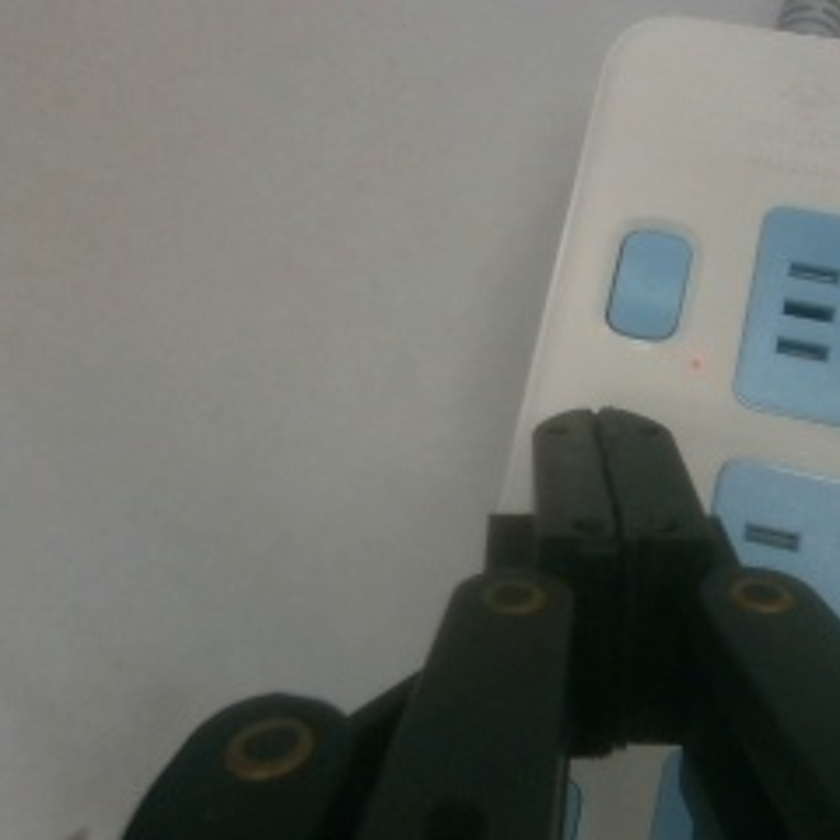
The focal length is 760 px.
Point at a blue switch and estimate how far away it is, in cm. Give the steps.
Pixel: (649, 278)
Endpoints: (638, 339), (659, 232)
Apparent size = √((659 − 638)² + (339 − 232)²) = 109 px
True size ≈ 1.8 cm
Depth = focal length × true size / apparent size = 760 × 1.8 / 109 = 12.6 cm
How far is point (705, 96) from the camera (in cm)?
12.7
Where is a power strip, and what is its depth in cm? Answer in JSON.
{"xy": [817, 299], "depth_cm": 11.9}
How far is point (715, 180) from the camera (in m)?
0.124
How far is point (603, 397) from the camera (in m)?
0.118
